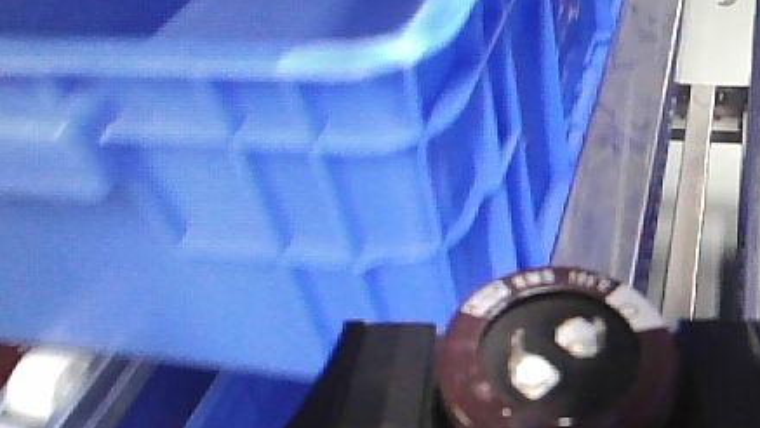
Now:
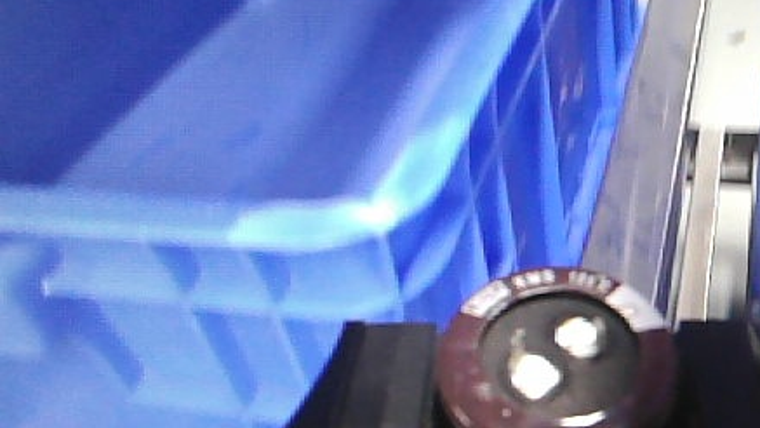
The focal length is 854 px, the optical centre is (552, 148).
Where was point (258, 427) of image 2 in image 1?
[295, 272]
